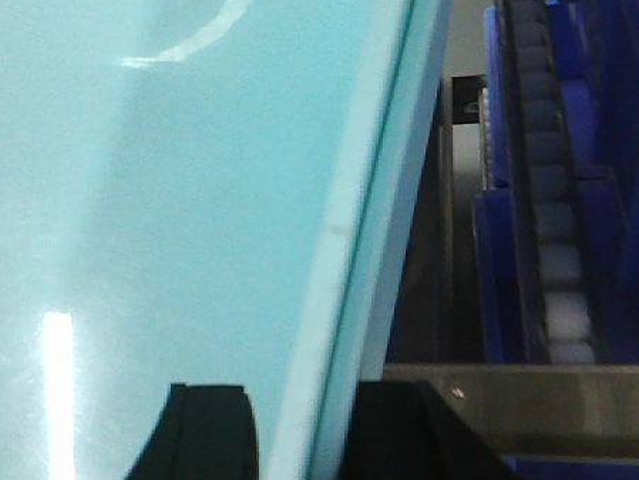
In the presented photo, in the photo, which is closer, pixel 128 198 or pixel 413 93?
pixel 413 93

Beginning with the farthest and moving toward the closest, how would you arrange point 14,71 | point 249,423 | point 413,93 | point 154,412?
1. point 14,71
2. point 154,412
3. point 413,93
4. point 249,423

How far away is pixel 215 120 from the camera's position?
0.207 m

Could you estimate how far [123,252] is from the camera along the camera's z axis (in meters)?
0.195

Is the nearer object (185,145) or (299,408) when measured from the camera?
(299,408)

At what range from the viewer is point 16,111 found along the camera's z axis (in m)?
0.216

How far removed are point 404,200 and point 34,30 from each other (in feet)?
0.511

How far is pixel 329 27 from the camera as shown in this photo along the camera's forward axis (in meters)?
0.225

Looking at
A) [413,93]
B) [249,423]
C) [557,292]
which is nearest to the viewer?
[249,423]

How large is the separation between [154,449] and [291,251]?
10.9 centimetres

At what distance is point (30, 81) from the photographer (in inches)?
8.65

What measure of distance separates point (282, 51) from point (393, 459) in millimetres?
158

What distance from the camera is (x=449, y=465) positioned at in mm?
87

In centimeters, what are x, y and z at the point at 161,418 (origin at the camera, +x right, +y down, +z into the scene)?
(-2.2, 2.5, 9.7)

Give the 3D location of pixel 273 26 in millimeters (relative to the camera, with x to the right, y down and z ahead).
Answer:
(-15, -68, 225)

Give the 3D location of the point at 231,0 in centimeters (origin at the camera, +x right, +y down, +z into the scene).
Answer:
(-2.8, -7.7, 22.6)

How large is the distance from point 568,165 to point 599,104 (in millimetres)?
56

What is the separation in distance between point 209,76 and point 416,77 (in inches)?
3.83

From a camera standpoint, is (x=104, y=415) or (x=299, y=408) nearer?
(x=299, y=408)

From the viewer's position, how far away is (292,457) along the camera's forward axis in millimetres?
97

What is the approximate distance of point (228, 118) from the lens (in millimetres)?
208

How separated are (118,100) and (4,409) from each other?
0.094 m

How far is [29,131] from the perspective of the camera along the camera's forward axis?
212 mm
